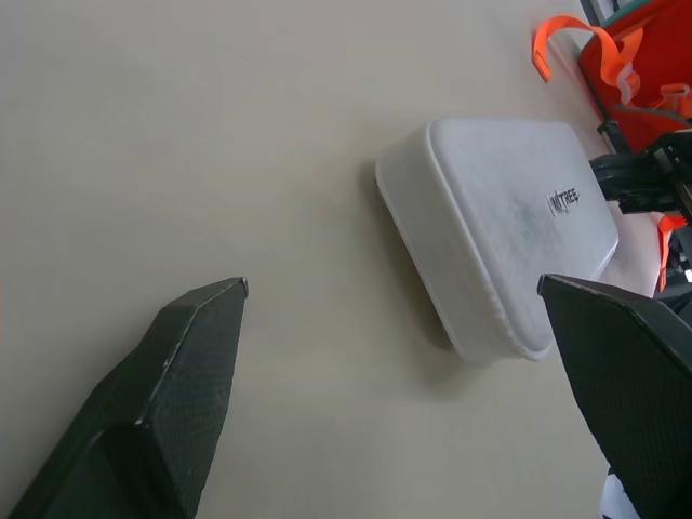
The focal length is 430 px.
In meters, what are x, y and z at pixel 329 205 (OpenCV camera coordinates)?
(-0.005, -0.017, 0.132)

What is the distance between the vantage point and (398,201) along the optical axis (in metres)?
0.132

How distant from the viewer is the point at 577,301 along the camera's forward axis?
8.5 cm

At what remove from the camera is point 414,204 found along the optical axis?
0.129 m

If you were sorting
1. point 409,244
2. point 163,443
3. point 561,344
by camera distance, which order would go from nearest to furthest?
point 163,443 → point 561,344 → point 409,244

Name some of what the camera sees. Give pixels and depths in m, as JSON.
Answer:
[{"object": "box", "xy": [508, 226], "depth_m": 0.134}]

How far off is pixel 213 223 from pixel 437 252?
6.4 cm

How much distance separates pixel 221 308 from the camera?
0.268 feet

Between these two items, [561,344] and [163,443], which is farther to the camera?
[561,344]

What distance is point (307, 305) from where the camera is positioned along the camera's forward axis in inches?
4.51

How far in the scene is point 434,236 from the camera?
0.127 m

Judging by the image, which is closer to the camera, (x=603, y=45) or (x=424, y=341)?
(x=424, y=341)

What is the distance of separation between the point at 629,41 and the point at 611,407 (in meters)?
0.481

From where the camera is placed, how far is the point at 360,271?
5.22 inches

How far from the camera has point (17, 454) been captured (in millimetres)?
71

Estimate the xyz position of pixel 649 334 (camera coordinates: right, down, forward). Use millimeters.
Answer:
(47, 11, 65)

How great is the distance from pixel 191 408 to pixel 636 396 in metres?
0.071

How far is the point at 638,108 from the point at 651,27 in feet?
0.257
